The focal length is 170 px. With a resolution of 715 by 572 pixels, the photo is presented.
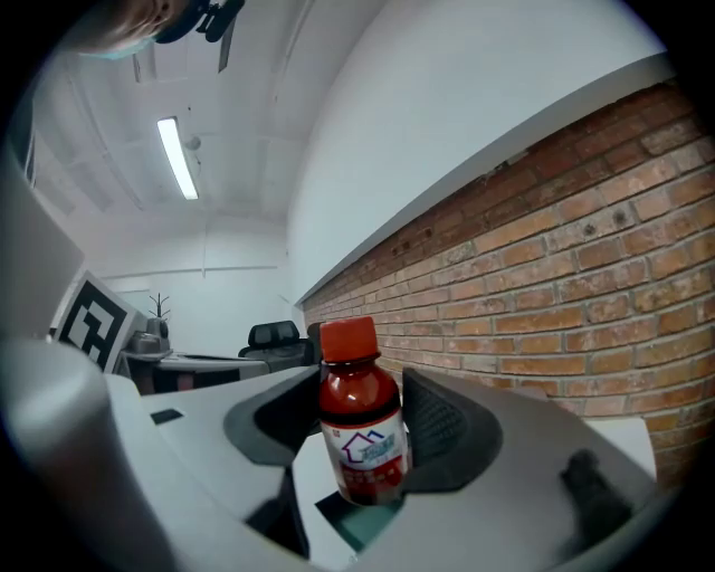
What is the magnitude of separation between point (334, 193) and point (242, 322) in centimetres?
265.8

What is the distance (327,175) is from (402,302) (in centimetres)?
99.8

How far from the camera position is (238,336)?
7.896ft

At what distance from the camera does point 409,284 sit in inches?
27.27

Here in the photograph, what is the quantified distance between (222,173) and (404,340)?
2950mm

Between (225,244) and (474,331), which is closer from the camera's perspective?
(474,331)

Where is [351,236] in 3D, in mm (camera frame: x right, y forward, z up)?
(-43, 808, 246)

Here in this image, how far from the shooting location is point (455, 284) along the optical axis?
513 mm

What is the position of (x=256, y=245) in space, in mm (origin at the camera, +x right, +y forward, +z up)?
(-1941, 2828, 772)

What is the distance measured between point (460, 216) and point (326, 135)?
1.286 meters

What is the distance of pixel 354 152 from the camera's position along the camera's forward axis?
0.729m

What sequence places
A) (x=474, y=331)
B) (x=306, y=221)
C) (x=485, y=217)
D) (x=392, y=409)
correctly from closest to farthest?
1. (x=392, y=409)
2. (x=485, y=217)
3. (x=474, y=331)
4. (x=306, y=221)

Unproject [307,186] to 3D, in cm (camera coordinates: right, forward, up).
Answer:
(-54.2, 155.8, 104.0)

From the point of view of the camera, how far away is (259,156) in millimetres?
1668

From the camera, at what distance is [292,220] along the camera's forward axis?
2.483 m

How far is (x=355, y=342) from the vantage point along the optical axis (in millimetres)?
84

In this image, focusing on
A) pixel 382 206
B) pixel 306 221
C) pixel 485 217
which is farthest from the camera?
pixel 306 221

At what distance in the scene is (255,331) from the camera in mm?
1084

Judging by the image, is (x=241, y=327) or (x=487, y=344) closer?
(x=487, y=344)

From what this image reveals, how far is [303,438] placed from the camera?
71mm

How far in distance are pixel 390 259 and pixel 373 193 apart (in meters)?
0.308

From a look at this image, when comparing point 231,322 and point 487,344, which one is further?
point 231,322

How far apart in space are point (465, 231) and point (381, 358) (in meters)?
0.744
